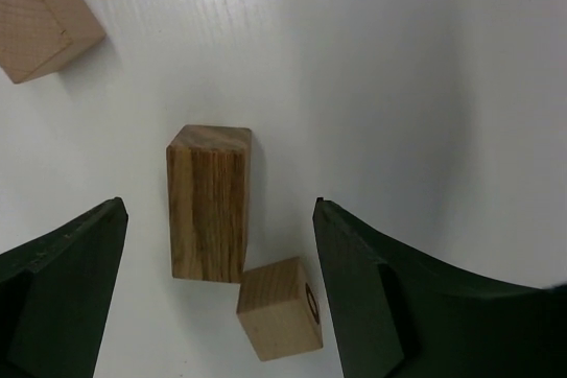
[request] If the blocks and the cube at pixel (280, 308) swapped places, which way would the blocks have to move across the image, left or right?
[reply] right
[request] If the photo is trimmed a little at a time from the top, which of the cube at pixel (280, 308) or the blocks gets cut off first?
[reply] the blocks
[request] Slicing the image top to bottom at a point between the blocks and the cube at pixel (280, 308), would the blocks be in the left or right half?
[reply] left
